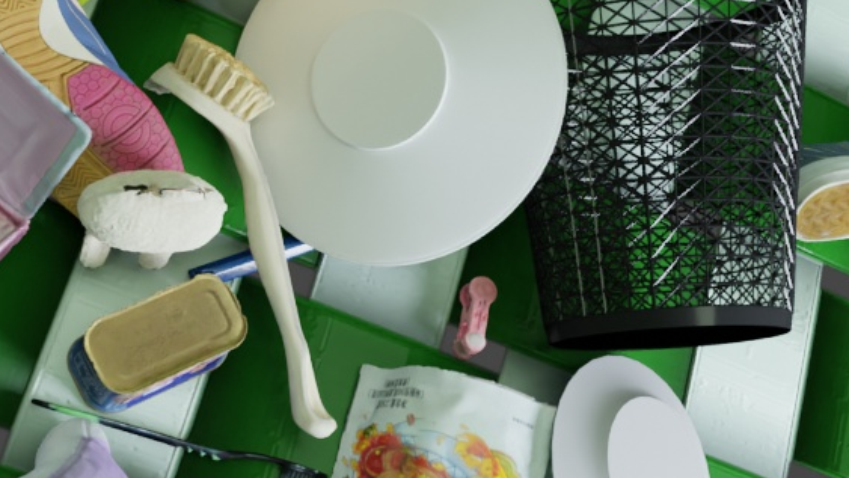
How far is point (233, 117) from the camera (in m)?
0.84
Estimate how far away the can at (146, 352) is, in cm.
83.6
